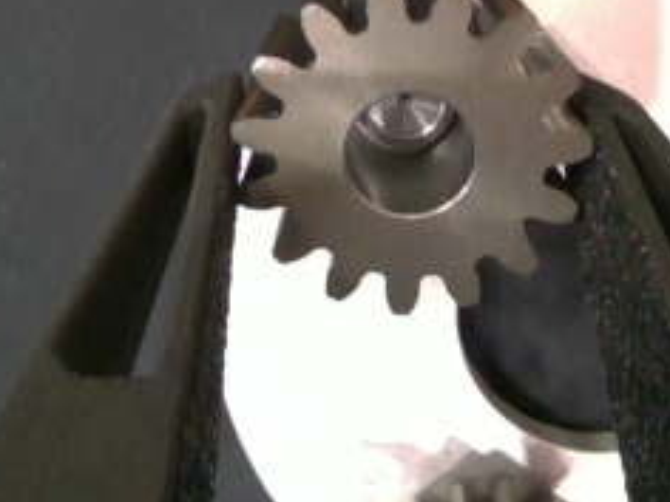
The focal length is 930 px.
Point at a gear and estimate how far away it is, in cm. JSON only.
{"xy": [410, 131], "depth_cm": 12.2}
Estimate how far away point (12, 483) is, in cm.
6.8
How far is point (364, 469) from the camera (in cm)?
16.6
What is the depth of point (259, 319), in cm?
16.3
